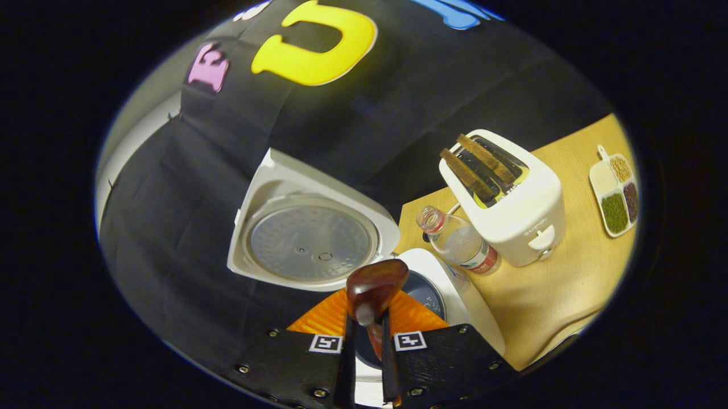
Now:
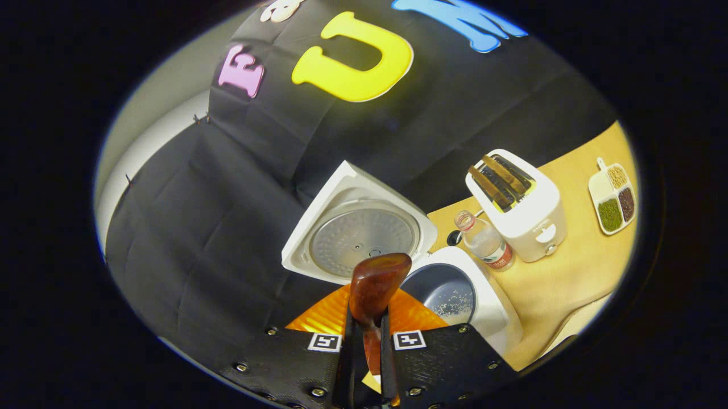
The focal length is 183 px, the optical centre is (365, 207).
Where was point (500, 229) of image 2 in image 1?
[479, 230]
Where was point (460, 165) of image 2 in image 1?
[435, 149]
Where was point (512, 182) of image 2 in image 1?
[496, 168]
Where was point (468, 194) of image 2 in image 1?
[443, 184]
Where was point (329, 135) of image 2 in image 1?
[290, 123]
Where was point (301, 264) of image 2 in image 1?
[248, 267]
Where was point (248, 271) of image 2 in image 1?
[222, 270]
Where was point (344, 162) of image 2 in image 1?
[268, 151]
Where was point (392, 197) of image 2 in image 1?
[329, 191]
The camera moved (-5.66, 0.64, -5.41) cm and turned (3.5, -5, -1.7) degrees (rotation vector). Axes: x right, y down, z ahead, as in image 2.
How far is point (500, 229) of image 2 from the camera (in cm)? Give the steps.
In image 1: (479, 230)
Lens distortion: too large to triangulate
Depth ≈ 23.2 cm
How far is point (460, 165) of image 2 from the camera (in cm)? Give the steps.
In image 1: (435, 149)
Lens distortion: too large to triangulate
Depth ≈ 50.4 cm
